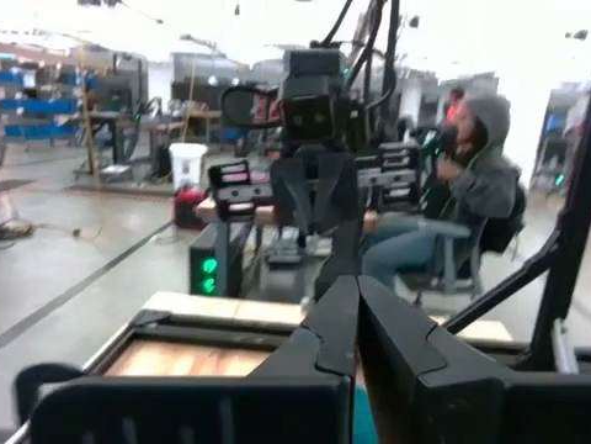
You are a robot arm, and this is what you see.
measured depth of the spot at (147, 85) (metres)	5.198
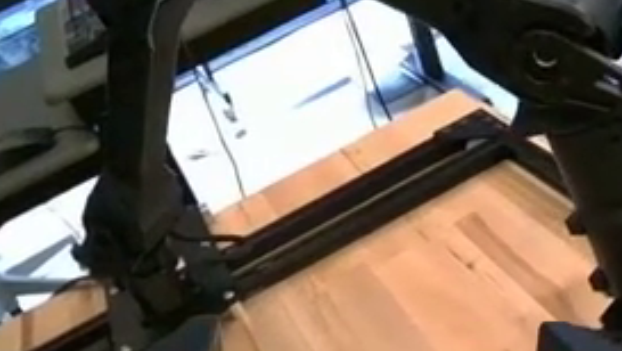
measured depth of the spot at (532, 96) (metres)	0.368
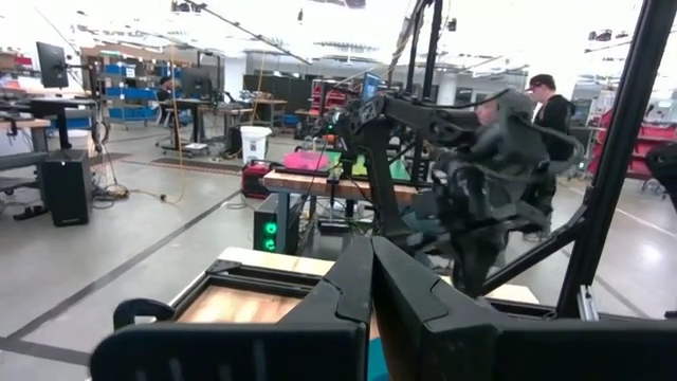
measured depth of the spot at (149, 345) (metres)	0.035
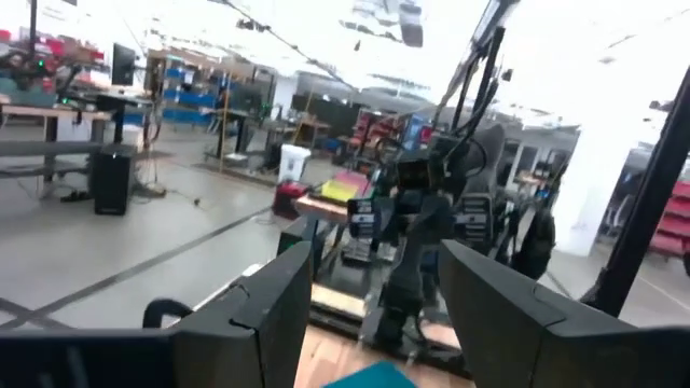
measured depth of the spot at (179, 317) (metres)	0.654
